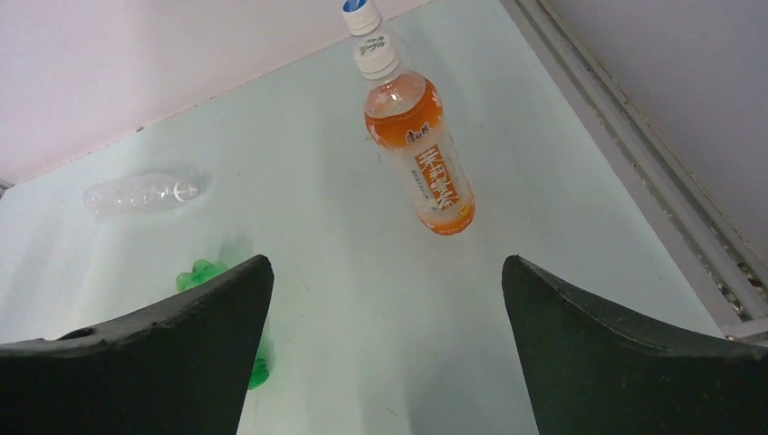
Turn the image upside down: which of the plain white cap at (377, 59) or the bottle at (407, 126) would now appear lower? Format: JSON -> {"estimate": "the plain white cap"}
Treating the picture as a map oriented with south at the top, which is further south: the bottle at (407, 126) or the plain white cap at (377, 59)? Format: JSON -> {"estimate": "the plain white cap"}
